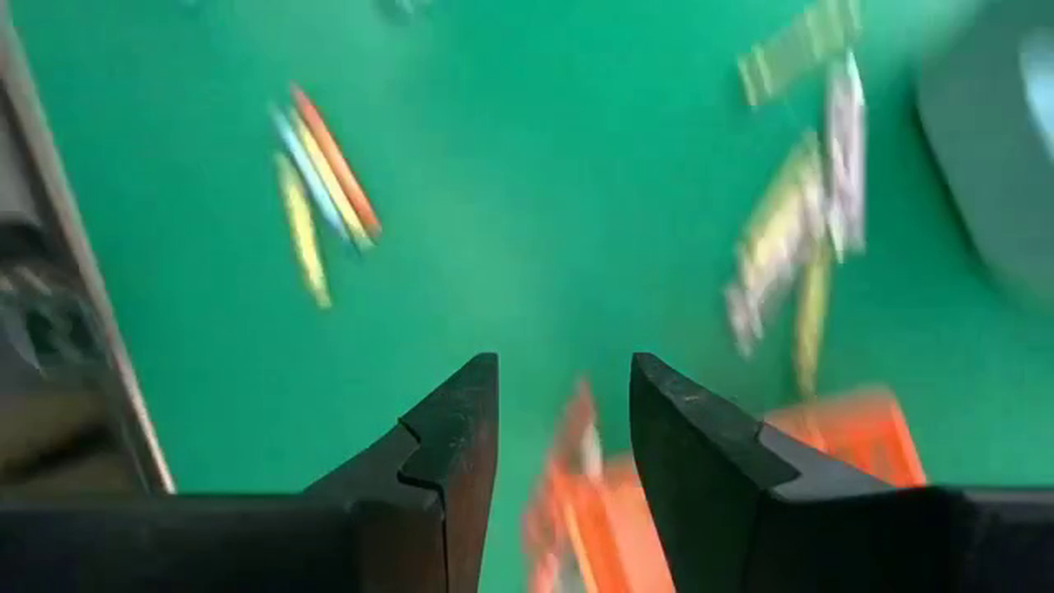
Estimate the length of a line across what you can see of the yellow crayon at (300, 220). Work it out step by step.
Actual span ≈ 9.5 cm
Opposite edges: (285, 157), (321, 307)
Span in pixels = √((321 − 285)² + (307 − 157)²) = 154 px
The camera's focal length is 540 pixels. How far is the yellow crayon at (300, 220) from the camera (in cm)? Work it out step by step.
Distance from the camera = focal length × actual span ÷ span in pixels = 540 × 9.5 ÷ 154 = 33.3 cm
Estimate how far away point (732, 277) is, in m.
0.295
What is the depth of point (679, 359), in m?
0.294
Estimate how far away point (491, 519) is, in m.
0.296
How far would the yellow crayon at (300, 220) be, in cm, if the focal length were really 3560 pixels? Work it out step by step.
Distance from the camera = focal length × actual span ÷ span in pixels = 3560 × 9.5 ÷ 154 = 219.6 cm
